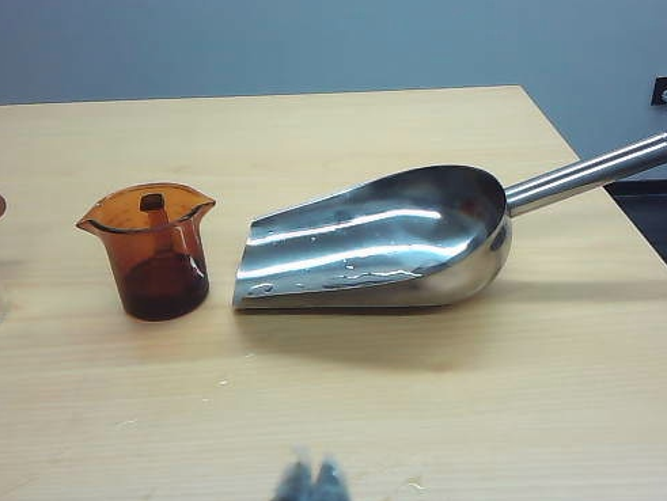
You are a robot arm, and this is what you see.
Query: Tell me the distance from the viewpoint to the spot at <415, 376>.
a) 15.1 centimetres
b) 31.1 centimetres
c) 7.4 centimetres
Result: b) 31.1 centimetres
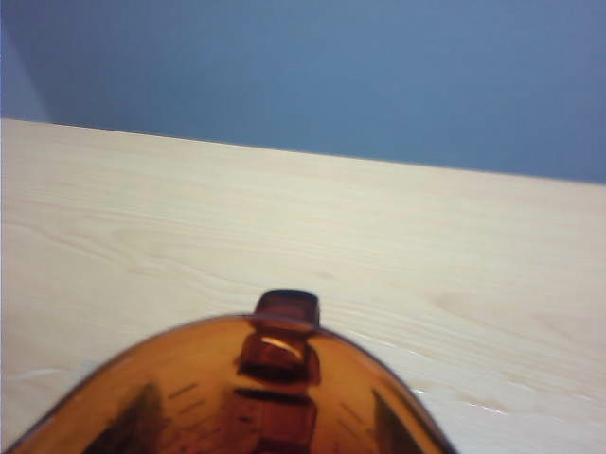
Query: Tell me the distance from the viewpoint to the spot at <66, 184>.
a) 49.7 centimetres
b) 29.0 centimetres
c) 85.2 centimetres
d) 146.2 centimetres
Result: a) 49.7 centimetres
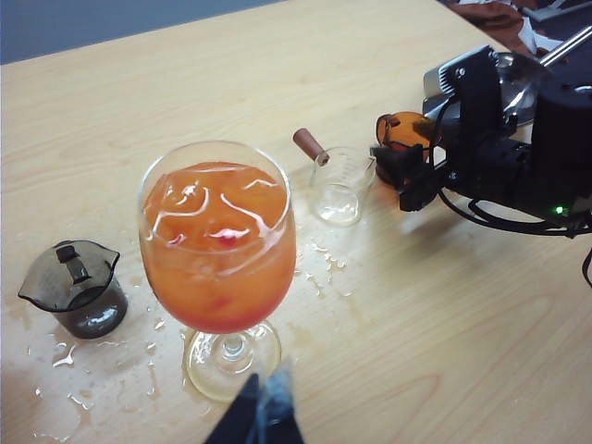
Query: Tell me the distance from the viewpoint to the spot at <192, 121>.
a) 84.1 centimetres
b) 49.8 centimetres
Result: b) 49.8 centimetres
